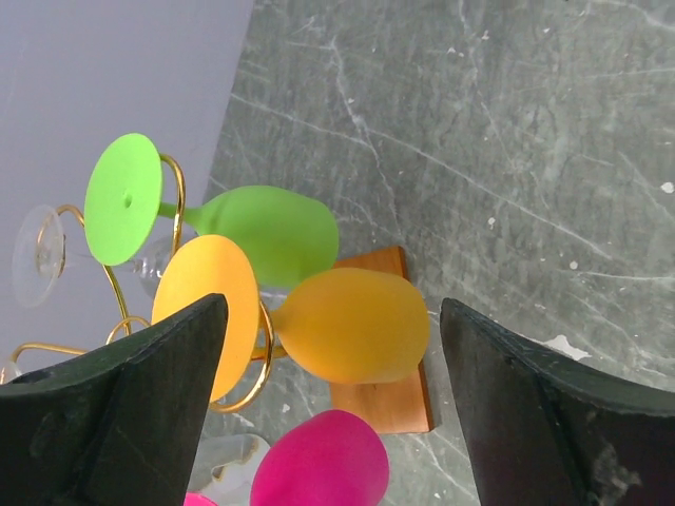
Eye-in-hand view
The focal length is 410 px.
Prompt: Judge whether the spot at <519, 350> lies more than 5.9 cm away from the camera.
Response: Yes.

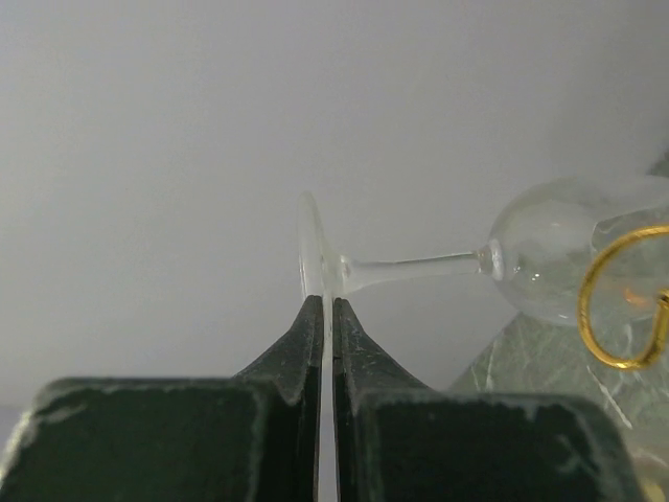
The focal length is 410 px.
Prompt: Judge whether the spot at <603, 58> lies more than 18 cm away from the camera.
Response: Yes.

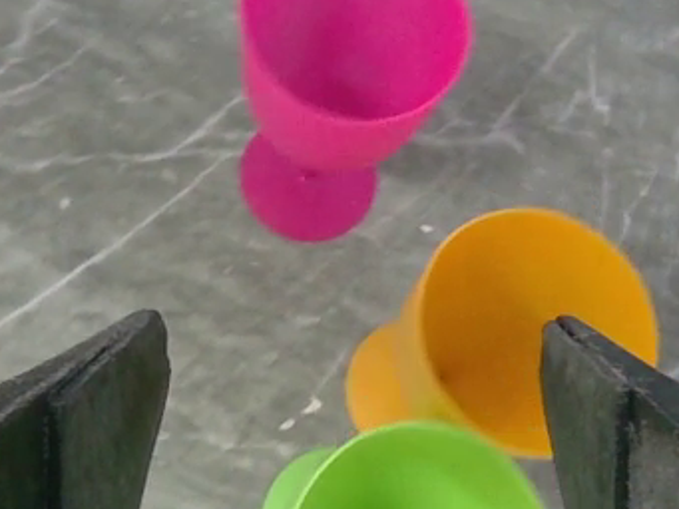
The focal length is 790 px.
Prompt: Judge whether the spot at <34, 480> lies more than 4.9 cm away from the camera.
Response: Yes.

